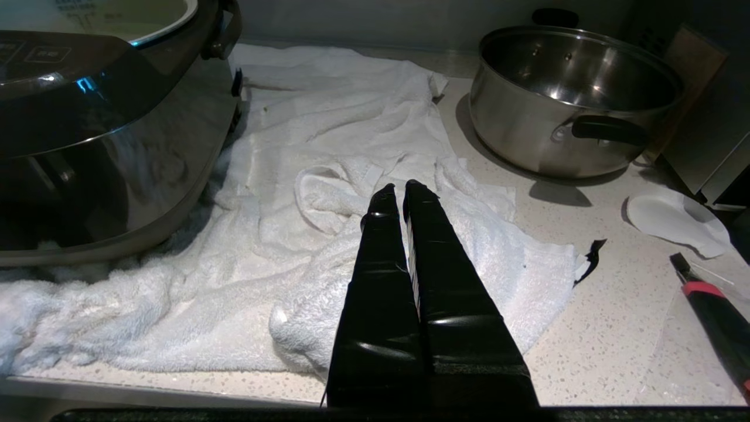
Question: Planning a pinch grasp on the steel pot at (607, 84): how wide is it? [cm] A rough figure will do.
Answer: about 22 cm

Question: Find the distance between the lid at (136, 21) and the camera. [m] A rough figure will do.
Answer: about 0.48 m

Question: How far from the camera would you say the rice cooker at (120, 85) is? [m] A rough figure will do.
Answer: about 0.26 m

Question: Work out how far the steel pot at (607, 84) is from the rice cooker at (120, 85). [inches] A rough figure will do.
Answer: about 24 in

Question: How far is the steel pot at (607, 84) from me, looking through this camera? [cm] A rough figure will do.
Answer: about 56 cm

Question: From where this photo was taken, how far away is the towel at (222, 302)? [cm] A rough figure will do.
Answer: about 33 cm

